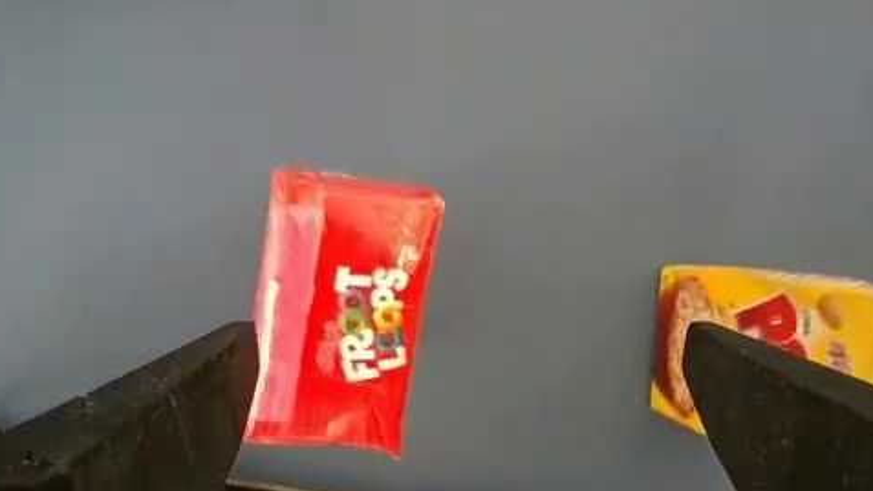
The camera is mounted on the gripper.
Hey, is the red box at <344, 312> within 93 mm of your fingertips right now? yes
